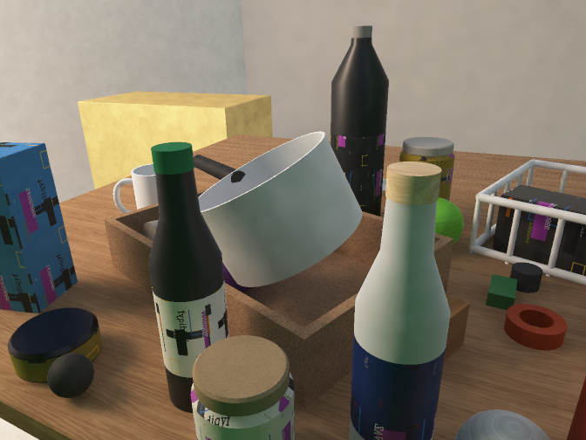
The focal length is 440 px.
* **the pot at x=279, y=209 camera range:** 411 mm
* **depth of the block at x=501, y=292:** 531 mm
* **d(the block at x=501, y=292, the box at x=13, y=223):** 564 mm
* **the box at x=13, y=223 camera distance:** 481 mm
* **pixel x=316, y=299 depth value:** 547 mm
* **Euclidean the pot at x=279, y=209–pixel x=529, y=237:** 401 mm
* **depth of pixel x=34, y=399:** 401 mm
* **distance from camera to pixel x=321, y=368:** 393 mm
